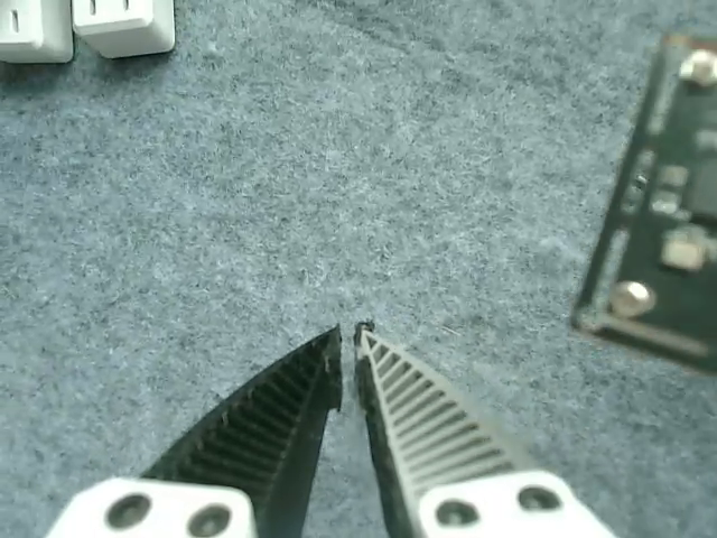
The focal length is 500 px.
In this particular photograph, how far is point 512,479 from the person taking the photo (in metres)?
0.077

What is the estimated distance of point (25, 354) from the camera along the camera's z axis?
0.190m

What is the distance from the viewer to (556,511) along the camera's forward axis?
0.071 meters

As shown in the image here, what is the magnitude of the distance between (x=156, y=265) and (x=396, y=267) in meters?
0.088

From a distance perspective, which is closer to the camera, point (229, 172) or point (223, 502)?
point (223, 502)

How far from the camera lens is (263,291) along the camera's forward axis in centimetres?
18.2

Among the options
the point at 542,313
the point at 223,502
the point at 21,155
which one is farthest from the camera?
the point at 21,155

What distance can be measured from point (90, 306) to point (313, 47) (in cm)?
12.6

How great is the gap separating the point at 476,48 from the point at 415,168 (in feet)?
0.156

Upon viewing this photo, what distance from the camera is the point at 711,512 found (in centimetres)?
16.6

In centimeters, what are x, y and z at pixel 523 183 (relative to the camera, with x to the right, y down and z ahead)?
(5.7, -3.0, 17.5)

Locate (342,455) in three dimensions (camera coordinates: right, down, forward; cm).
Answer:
(-0.6, 6.5, 17.6)

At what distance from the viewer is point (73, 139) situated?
0.630 feet

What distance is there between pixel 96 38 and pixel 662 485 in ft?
0.806

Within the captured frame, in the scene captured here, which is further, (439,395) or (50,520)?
(50,520)

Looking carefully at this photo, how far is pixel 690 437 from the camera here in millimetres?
167

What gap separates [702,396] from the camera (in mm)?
168

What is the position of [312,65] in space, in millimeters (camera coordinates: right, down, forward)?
(-17, -74, 185)

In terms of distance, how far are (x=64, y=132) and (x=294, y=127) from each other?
0.291 feet

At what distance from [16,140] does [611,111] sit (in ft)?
0.720

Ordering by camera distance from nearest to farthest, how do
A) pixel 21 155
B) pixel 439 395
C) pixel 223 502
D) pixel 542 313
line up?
pixel 223 502 → pixel 439 395 → pixel 542 313 → pixel 21 155

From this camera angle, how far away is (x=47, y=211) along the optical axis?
0.628 feet
